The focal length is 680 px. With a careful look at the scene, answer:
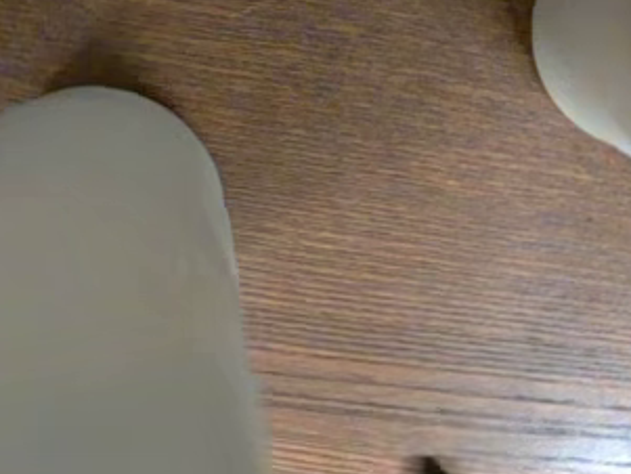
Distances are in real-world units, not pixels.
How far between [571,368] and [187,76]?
149 mm

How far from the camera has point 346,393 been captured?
8.69 inches

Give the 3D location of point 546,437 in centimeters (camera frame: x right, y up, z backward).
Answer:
(7.6, -6.7, -22.5)

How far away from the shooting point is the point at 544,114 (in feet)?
0.647

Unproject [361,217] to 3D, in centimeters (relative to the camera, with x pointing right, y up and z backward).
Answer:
(1.4, 0.6, -20.5)

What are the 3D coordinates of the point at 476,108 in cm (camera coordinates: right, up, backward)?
(4.6, 3.7, -19.7)

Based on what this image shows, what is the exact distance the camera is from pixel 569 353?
0.217 meters

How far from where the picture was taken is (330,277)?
0.210 meters

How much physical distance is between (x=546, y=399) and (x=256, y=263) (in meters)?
0.104

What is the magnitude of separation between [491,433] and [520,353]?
30mm

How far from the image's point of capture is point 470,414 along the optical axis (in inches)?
8.77

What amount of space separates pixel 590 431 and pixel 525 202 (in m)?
0.082

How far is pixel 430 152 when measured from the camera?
0.656 ft

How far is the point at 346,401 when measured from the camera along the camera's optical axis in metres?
0.221

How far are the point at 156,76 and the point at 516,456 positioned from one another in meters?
0.167

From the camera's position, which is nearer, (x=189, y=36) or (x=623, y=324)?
(x=189, y=36)

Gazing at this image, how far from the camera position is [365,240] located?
0.679 ft

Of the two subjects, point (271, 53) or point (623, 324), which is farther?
point (623, 324)

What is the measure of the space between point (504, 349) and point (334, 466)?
2.71 inches

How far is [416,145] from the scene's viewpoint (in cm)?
19.9
